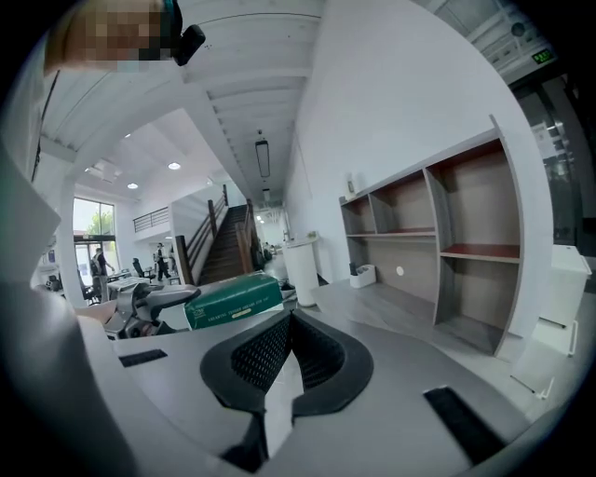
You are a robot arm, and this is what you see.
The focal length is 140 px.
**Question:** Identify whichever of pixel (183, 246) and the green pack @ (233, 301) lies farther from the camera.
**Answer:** pixel (183, 246)

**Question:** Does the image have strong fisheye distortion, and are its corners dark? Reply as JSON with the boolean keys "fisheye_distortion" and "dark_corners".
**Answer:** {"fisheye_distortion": true, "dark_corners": true}

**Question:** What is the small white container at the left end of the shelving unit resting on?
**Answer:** The small white container is resting on the grey desktop below the shelves.

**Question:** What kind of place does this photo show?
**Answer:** It shows a large, white-walled indoor workspace with a high ceiling and a staircase.

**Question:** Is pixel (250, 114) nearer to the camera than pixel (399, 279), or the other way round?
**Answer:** pixel (399, 279)

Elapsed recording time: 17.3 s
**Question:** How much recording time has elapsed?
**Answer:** 17.3 s

